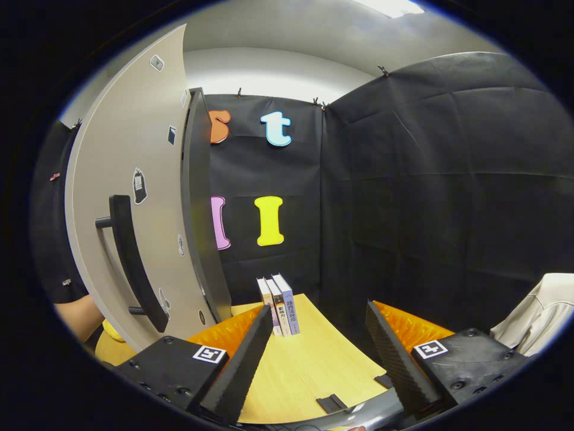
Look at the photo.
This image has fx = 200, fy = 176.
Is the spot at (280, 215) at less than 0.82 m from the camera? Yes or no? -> no
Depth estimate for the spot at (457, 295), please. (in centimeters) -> 37.4 cm
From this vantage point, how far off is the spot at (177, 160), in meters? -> 0.352 m
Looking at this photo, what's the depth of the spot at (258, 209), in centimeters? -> 101.5 cm
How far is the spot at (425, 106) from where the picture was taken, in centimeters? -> 42.9 cm
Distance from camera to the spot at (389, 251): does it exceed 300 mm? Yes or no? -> yes
